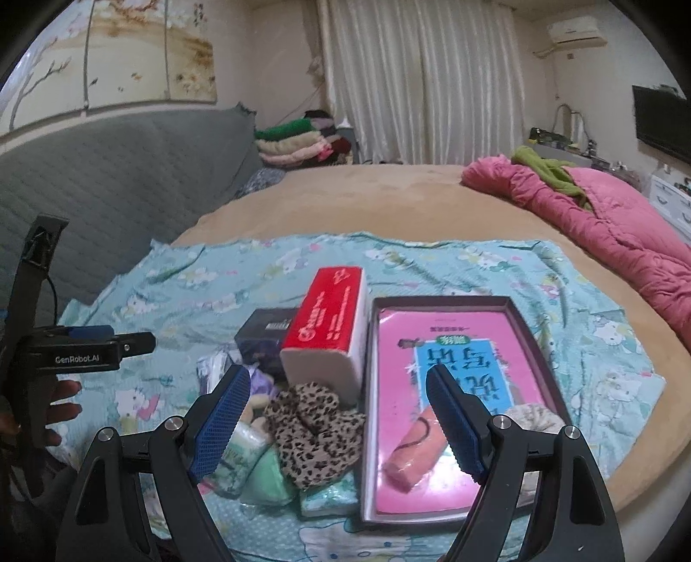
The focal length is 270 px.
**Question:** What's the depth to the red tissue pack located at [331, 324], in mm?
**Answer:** 280 mm

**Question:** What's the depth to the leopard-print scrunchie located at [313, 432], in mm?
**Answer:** 213 mm

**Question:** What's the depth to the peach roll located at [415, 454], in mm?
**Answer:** 205 mm

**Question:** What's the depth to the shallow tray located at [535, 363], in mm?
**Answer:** 276 mm

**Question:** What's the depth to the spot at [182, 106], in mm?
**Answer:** 1088 mm

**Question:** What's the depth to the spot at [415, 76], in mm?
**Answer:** 1971 mm

